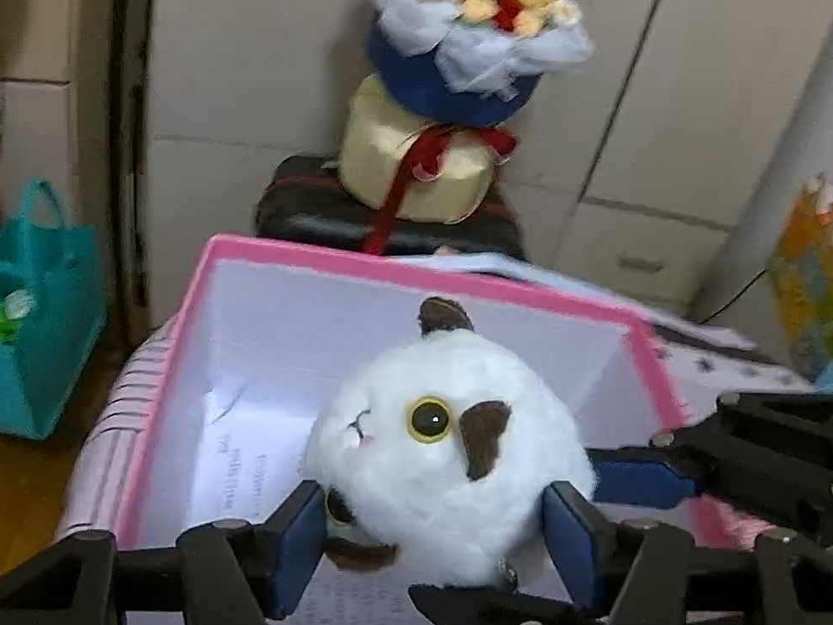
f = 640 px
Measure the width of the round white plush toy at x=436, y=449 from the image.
I'd put it at 6.3 cm.
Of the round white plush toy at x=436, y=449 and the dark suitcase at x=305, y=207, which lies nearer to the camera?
Pretty sure it's the round white plush toy.
